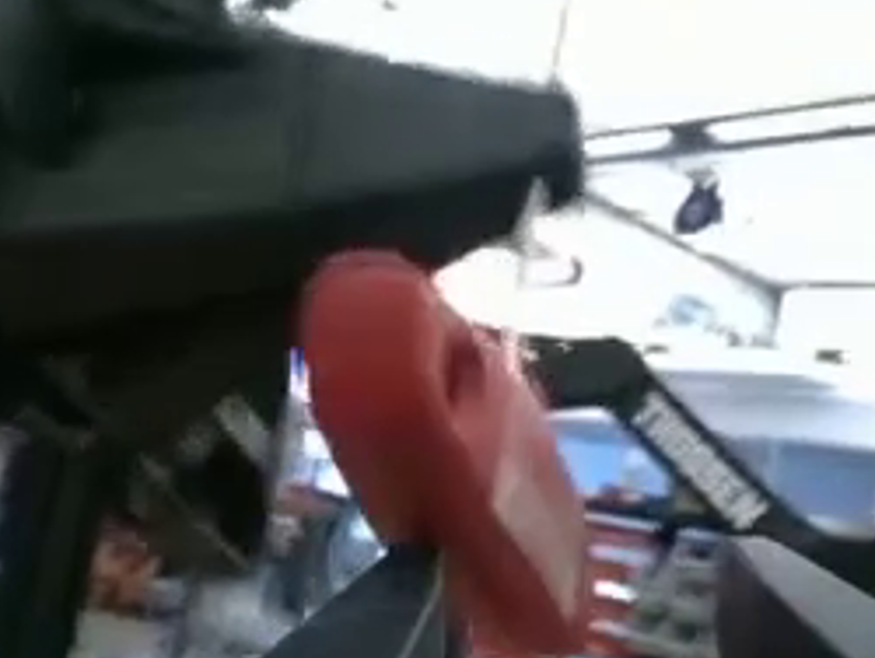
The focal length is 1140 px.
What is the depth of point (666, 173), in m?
3.722
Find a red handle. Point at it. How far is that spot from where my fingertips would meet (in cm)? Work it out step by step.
Where the fingertips would meet: at (586, 597), depth ≈ 11.0 cm
Red handle: at (446, 442), depth ≈ 10.5 cm
Forward = object depth − fingertip depth = 10.5 − 11.0 = -0.5 cm
Right of the fingertips ≈ -1.3 cm
Down from the fingertips ≈ -1.5 cm
Straight-line distance = √(forward² + right² + down²) = √((-0.5)² + (-1.3)² + (-1.5)²) = 2.0 cm
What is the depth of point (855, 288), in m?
3.894
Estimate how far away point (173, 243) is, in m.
0.142
